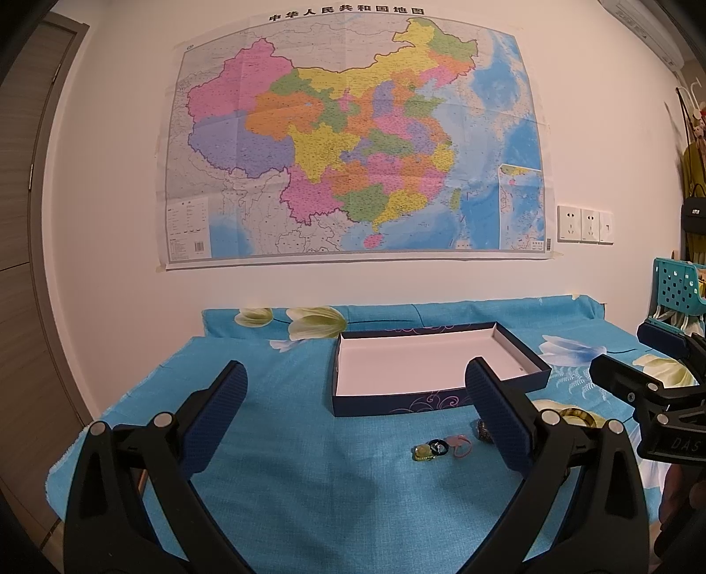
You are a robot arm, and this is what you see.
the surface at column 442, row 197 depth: 50.9 centimetres
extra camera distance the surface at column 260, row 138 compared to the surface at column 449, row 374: 12.3 centimetres
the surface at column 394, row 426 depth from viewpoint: 27.5 centimetres
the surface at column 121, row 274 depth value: 56.5 centimetres
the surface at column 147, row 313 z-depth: 58.5 centimetres
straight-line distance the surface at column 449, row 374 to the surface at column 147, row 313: 74.6 centimetres
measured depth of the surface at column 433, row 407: 29.2 centimetres
